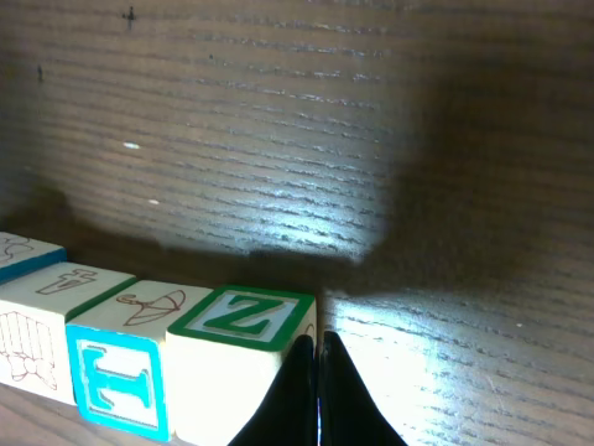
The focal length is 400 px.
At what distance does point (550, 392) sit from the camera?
0.324ft

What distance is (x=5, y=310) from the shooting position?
11.0 cm

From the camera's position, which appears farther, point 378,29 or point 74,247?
point 74,247

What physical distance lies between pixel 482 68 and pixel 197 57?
2.80 inches

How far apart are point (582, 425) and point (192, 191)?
0.395 feet

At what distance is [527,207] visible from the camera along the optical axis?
90mm

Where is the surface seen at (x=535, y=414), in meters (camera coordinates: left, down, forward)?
(-0.062, 0.050, 0.101)

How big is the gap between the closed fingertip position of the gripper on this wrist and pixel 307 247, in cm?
3.2

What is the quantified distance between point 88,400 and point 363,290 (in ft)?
0.257

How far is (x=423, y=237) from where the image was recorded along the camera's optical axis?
0.327ft

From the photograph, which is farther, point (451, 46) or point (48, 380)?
point (48, 380)

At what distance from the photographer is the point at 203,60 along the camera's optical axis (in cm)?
10.7

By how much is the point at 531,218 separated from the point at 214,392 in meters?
0.084

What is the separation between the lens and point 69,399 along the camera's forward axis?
4.31 inches

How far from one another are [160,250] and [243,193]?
0.116ft

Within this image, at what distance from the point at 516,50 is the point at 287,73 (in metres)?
0.052

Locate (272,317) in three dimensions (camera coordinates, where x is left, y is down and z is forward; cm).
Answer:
(0.6, 2.4, 10.1)

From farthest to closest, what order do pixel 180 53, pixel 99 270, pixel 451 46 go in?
pixel 99 270 → pixel 180 53 → pixel 451 46

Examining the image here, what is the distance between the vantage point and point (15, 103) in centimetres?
13.2

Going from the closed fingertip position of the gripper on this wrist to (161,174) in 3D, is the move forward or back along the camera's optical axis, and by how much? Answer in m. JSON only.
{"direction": "forward", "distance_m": 0.025}

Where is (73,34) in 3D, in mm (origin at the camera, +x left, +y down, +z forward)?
(65, -55, 118)

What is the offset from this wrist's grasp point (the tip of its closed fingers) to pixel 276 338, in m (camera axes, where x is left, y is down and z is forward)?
(0.008, -0.008, -0.003)

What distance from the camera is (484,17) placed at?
84mm

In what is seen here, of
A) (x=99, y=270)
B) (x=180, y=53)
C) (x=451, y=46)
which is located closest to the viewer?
(x=451, y=46)

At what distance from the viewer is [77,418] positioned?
161mm

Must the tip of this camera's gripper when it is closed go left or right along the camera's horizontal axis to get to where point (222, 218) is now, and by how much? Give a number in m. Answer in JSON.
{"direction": "left", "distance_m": 0.025}
